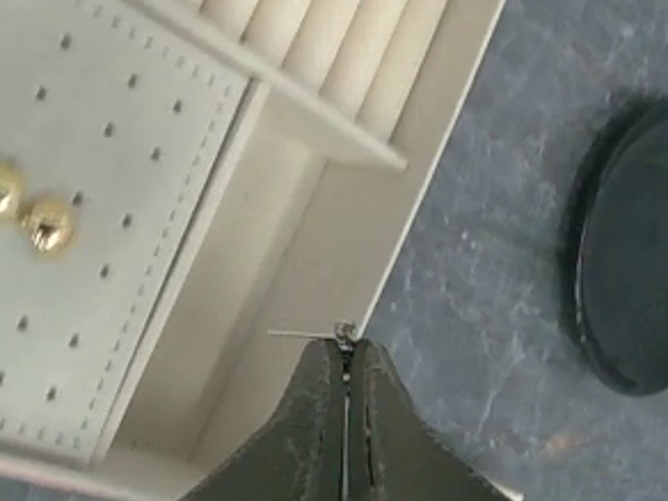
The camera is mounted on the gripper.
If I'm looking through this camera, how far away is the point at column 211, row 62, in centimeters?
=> 20.8
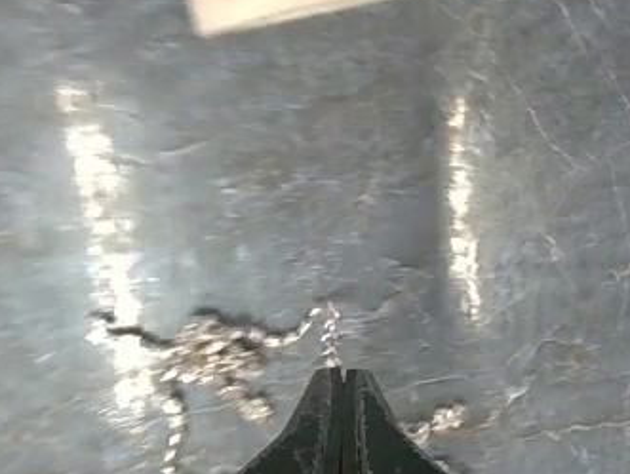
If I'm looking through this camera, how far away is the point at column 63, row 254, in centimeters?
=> 17.2
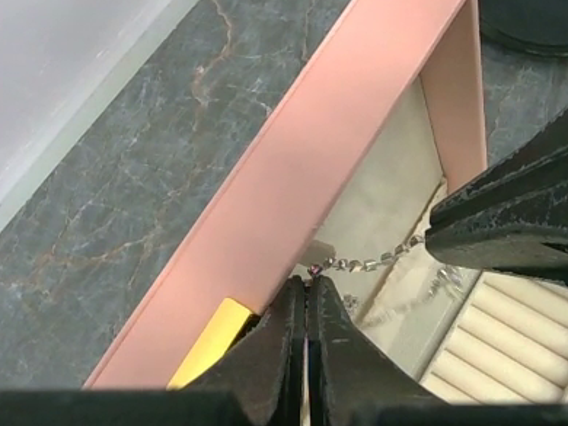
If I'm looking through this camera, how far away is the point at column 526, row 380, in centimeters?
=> 26.8
